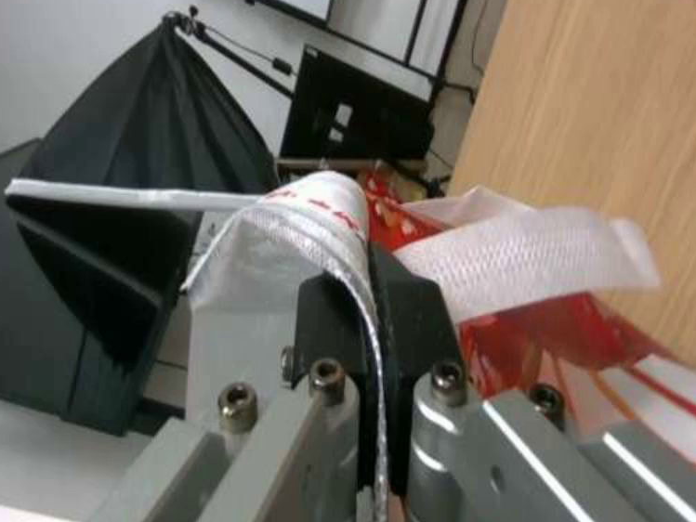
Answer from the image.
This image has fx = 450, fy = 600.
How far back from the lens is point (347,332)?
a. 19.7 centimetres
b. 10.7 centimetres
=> b.
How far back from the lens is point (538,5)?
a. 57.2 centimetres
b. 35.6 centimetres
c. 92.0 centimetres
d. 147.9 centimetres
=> a.
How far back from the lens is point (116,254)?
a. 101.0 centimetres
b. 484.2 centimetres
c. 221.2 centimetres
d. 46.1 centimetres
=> a.
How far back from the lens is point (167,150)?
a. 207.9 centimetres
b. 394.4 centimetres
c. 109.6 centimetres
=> c.
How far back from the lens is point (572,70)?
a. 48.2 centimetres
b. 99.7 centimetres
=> a.
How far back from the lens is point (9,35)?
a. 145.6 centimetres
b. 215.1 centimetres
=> b.
